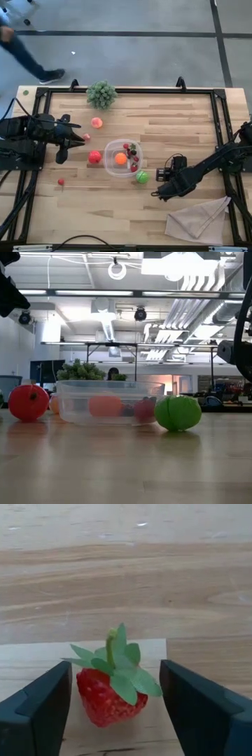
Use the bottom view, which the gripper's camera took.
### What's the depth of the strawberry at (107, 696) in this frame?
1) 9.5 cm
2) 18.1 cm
1

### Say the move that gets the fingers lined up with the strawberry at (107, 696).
0.6 cm to the left, 0.3 cm down

